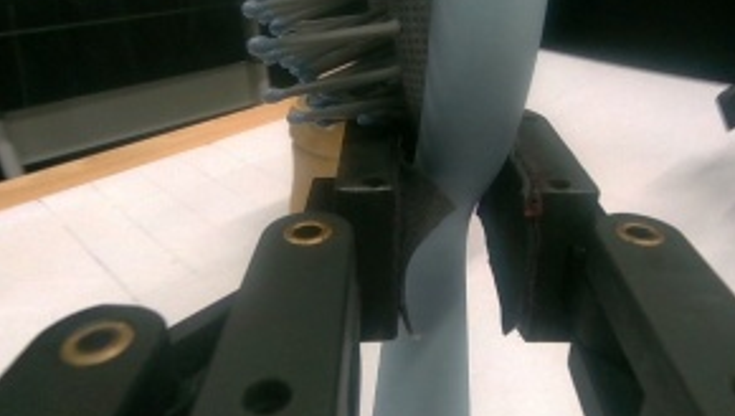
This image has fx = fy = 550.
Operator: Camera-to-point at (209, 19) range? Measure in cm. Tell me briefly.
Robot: Looks like 169 centimetres.
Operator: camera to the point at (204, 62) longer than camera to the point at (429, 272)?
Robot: Yes.
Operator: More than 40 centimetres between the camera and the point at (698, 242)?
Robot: No.
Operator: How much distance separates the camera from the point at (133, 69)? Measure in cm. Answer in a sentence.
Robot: The camera is 162 centimetres from the point at (133, 69).
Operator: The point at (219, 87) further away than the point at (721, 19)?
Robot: Yes.
